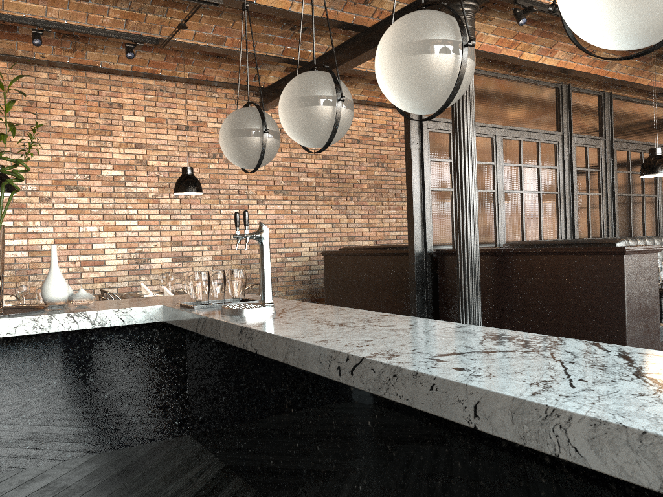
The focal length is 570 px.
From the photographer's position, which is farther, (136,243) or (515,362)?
(136,243)

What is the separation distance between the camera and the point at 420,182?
5.76 m

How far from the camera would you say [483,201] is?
623cm

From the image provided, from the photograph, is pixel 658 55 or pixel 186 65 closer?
pixel 186 65

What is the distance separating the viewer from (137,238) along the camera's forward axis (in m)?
7.54

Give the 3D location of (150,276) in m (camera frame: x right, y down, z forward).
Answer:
(-2.40, 0.37, 7.62)

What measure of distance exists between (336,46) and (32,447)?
17.8 feet

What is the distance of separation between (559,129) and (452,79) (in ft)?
18.6

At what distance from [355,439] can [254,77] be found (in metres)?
6.63

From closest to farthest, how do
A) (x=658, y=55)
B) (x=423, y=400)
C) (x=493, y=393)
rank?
(x=493, y=393) < (x=423, y=400) < (x=658, y=55)

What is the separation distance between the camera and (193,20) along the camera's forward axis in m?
6.01

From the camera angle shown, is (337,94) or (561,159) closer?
(337,94)

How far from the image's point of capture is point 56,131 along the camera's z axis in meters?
7.04

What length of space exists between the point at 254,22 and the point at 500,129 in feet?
9.66

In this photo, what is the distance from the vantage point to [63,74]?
7.11 m

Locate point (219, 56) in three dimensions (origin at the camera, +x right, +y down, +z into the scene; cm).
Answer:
(-143, -246, 734)

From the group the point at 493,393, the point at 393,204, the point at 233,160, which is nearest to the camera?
the point at 493,393

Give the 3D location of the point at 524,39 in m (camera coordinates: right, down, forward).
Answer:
(2.32, -2.51, 6.90)

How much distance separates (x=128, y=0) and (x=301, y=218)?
4082 mm

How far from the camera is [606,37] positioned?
4.33ft

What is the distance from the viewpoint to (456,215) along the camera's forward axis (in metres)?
4.98

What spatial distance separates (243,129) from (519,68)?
21.2 feet

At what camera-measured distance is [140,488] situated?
9.83 feet
